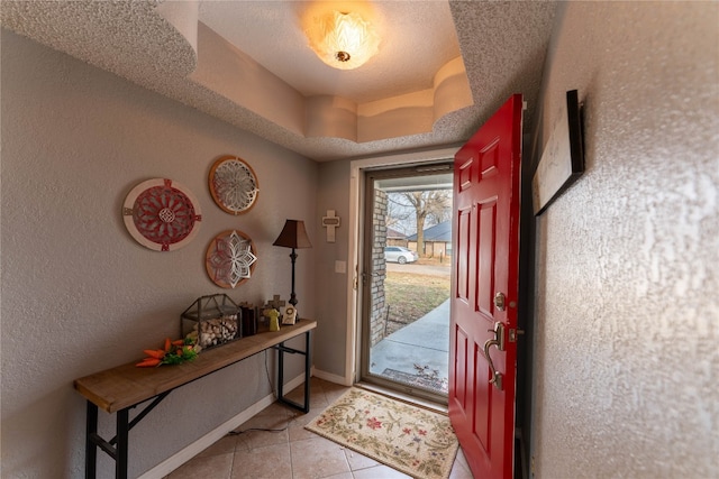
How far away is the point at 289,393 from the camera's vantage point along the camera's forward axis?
250 centimetres

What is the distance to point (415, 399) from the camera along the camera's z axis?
94.8 inches

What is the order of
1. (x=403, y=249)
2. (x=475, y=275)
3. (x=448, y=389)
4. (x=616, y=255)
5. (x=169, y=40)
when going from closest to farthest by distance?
(x=616, y=255) → (x=169, y=40) → (x=475, y=275) → (x=448, y=389) → (x=403, y=249)

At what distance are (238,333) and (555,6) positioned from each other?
7.55 feet

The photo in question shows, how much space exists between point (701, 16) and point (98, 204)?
199 cm

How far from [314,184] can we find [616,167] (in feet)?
8.31

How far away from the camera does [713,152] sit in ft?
0.83

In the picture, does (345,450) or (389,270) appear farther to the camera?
(389,270)

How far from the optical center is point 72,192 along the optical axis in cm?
130

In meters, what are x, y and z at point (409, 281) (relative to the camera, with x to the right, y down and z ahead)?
(0.48, 0.40, 2.63)

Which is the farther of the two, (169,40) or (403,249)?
(403,249)

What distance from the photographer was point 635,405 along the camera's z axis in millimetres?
374

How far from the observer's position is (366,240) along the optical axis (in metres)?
2.74

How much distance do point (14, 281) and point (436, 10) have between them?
2.23 metres

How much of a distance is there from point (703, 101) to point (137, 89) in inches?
83.0

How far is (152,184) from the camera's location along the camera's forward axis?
1571mm

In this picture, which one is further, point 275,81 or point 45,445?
point 275,81

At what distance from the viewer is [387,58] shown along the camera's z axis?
1.69m

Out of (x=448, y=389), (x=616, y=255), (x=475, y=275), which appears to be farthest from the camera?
(x=448, y=389)

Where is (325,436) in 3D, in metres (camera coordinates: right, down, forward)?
(-0.24, 1.40, 1.96)

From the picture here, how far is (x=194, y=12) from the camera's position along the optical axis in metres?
1.20

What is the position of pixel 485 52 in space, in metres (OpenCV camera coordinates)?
(0.55, -0.82, 1.21)

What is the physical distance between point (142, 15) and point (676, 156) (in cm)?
155
